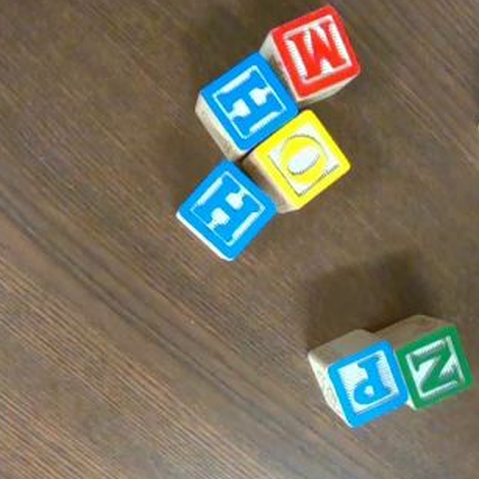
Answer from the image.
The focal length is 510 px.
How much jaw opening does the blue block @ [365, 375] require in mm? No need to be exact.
28 mm
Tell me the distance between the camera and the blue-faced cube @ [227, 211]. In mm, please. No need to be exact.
205 mm
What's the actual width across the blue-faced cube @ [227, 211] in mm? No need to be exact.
30 mm
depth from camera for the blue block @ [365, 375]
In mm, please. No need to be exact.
216 mm
